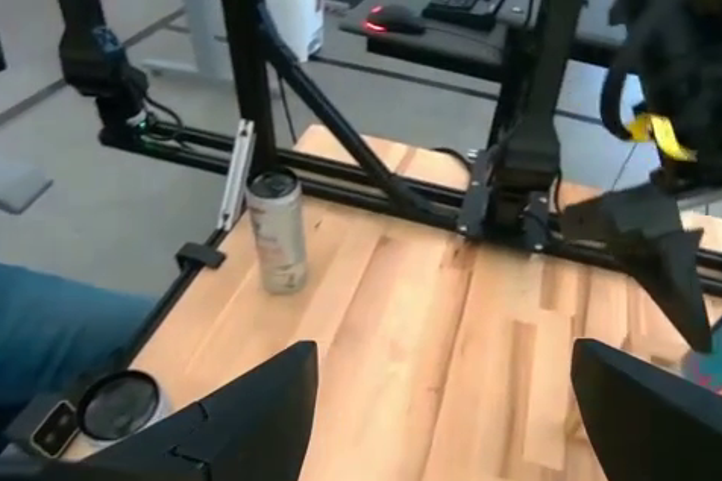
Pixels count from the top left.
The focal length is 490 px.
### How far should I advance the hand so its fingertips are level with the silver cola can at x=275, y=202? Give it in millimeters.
roughly 396 mm

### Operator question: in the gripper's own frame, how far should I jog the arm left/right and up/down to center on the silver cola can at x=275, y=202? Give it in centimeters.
left: 14.3 cm, then down: 5.3 cm

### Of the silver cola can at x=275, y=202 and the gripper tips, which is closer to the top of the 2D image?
the silver cola can at x=275, y=202

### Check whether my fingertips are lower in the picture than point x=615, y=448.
no

